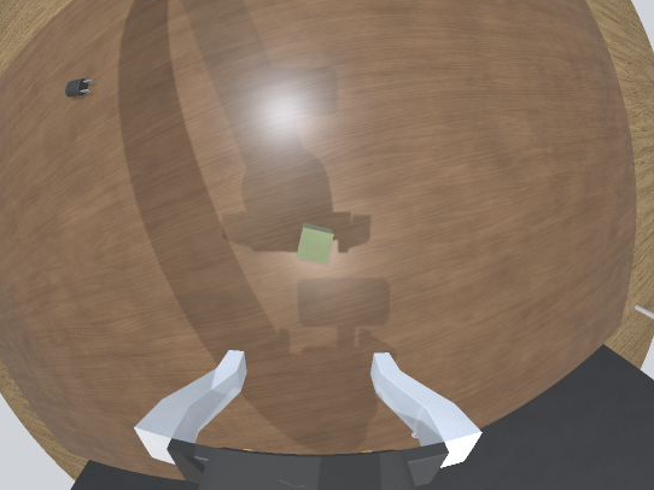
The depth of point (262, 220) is 25.0 centimeters.
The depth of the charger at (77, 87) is 17.6 centimeters.
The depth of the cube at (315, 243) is 23.1 centimeters.
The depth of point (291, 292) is 26.8 centimeters.
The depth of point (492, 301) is 29.2 centimeters.
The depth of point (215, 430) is 31.2 centimeters.
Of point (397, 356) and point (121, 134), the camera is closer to point (121, 134).
